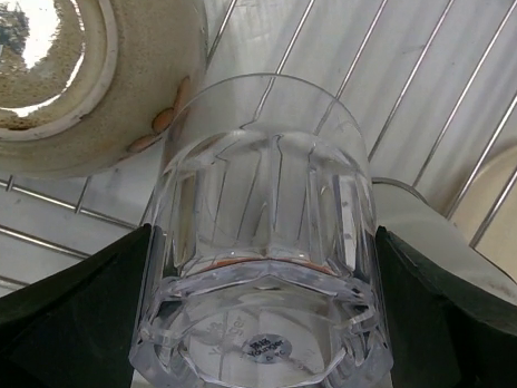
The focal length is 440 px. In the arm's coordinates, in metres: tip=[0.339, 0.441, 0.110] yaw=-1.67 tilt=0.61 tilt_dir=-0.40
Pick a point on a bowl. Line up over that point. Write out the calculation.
Bowl: at (26, 41)
Going straight down, the gripper lands at: (264, 238)
Error right in the picture ≈ -0.066 m
Error up in the picture ≈ 0.064 m
Picture right, in the arm's axes = (cos(yaw), sin(yaw)) = (cos(-1.67), sin(-1.67)) = (-0.099, -0.995)
Picture up, in the arm's axes = (-sin(yaw), cos(yaw)) = (0.995, -0.099)
Move = error right · picture right + error up · picture up = -0.066 · (-0.099, -0.995) + 0.064 · (0.995, -0.099) = (0.070, 0.059) m
Goal = tip + move = (0.339, 0.441) + (0.070, 0.059) = (0.409, 0.500) m
Distance to move = √(0.070² + 0.059²) = 0.092 m
Lined up to begin with (within 0.02 m)? 0.092 ≥ 0.02, so no
